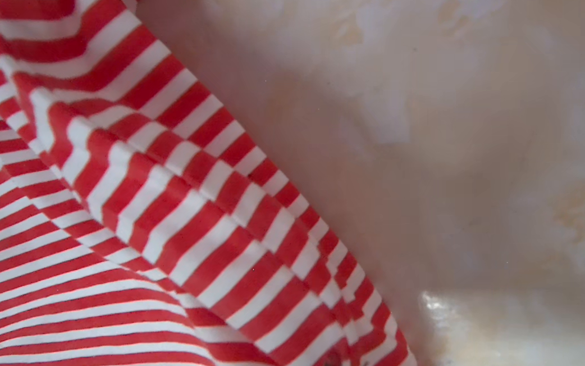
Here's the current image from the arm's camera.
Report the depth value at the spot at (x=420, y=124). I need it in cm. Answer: 10.2
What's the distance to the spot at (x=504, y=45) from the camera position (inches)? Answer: 3.4
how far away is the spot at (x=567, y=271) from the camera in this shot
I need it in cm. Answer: 9.2
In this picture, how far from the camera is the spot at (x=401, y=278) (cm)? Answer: 11.6
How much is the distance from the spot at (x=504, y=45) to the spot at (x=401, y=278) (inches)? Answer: 2.7
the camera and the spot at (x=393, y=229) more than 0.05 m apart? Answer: Yes
